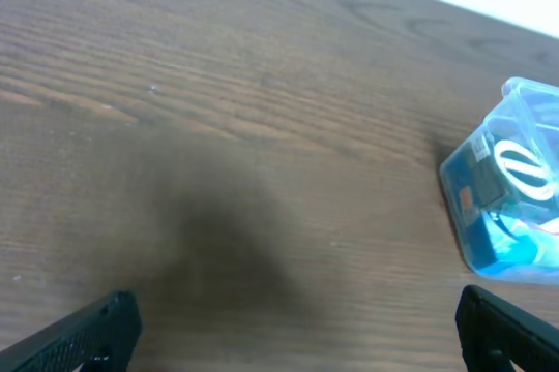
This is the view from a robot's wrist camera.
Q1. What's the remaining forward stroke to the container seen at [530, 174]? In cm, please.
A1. roughly 16.8 cm

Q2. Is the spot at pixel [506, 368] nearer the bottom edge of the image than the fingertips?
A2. yes

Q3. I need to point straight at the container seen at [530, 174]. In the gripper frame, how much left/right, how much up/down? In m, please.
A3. right by 0.188 m, then down by 0.034 m

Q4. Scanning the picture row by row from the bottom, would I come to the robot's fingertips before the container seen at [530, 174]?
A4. yes

